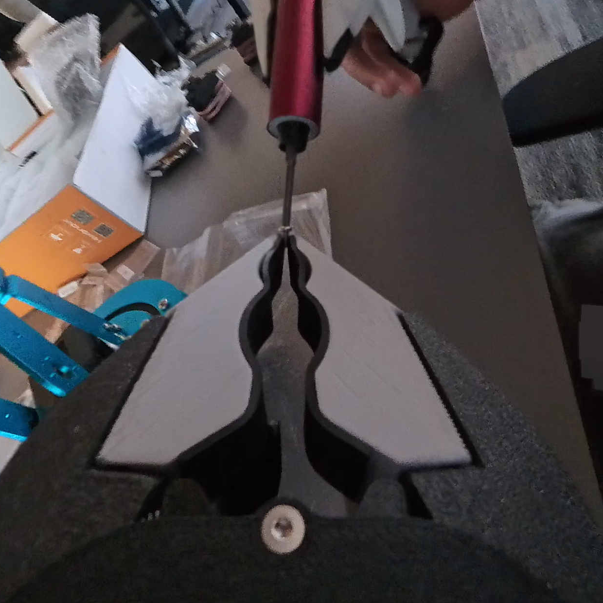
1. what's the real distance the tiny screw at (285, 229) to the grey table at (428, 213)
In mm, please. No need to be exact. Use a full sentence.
The distance from the tiny screw at (285, 229) to the grey table at (428, 213) is 132 mm.
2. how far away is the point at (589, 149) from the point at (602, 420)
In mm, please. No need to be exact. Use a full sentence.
The distance of the point at (602, 420) from the point at (589, 149) is about 991 mm.
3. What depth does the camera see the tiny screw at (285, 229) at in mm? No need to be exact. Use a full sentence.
The range from the camera to the tiny screw at (285, 229) is 139 mm.
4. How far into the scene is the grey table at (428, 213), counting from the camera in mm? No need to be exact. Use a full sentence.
The range from the camera to the grey table at (428, 213) is 238 mm.
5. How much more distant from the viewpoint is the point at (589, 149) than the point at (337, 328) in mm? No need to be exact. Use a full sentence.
Taking the point at (337, 328) as the reference, the point at (589, 149) is farther away by 900 mm.
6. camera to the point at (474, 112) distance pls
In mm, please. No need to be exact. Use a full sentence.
Relative to the camera, the point at (474, 112) sits at a depth of 253 mm.
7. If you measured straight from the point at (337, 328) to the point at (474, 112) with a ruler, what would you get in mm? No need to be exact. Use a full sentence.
Taking depth into account, the point at (337, 328) and the point at (474, 112) are 233 mm apart.
